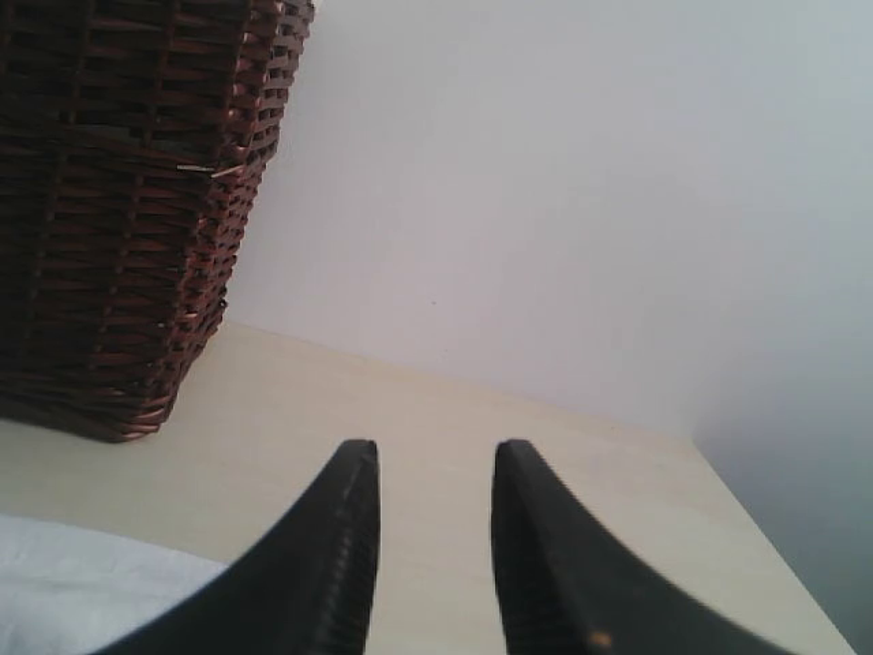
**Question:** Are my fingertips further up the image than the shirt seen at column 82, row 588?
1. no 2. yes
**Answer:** 2

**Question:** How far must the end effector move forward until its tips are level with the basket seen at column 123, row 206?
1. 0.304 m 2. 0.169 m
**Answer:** 1

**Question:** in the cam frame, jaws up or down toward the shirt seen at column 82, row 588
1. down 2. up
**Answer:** 1

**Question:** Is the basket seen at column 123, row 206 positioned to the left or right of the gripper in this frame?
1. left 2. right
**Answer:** 1

